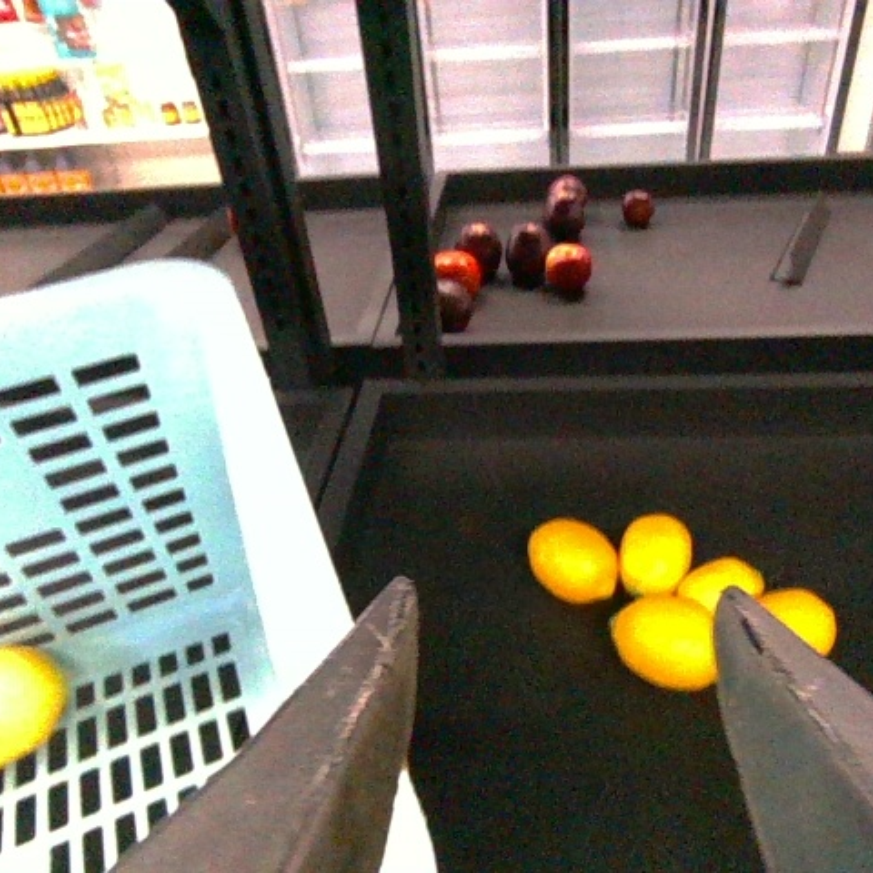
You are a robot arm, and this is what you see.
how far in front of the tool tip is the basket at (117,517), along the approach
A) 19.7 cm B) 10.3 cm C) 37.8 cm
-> A
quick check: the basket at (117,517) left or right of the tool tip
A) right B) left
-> B
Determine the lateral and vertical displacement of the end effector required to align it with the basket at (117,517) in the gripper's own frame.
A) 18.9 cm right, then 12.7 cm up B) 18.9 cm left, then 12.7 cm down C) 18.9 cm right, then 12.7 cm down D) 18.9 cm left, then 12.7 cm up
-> B
